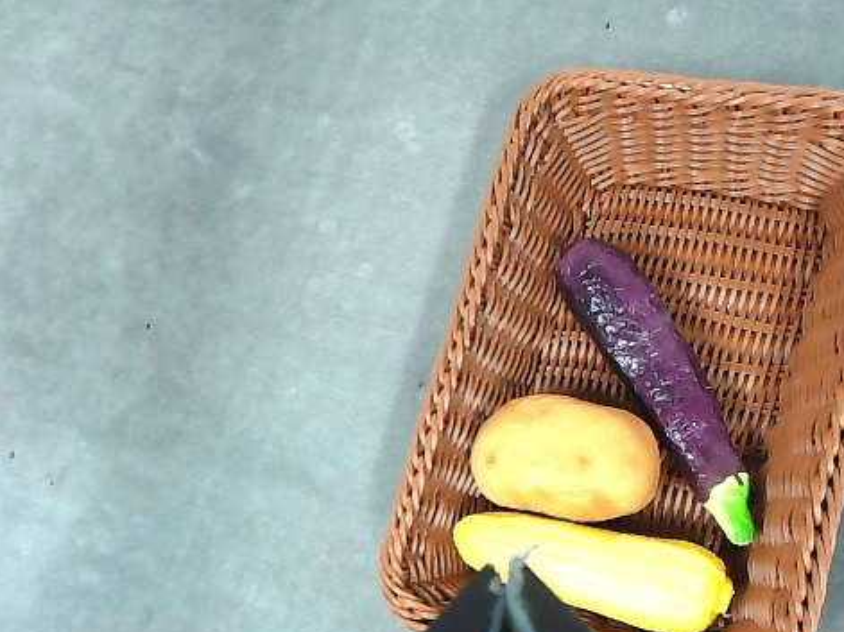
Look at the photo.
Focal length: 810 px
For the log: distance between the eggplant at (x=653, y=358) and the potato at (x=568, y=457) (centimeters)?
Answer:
6.7 centimeters.
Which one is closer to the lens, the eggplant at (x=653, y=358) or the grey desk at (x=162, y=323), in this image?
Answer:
The eggplant.
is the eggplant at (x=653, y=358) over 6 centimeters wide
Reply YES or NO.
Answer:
NO.
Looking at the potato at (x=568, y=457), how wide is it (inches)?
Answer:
2.2 inches.
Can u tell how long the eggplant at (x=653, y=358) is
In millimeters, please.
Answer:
152 millimeters.
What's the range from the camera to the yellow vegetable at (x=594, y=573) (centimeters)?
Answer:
36.9 centimeters.
